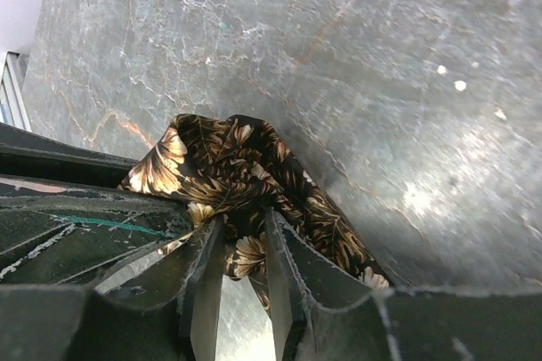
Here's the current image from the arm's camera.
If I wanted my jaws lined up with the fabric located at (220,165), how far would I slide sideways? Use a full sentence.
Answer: Laterally, the fabric lies away from the gripper tips by 7 mm to the left.
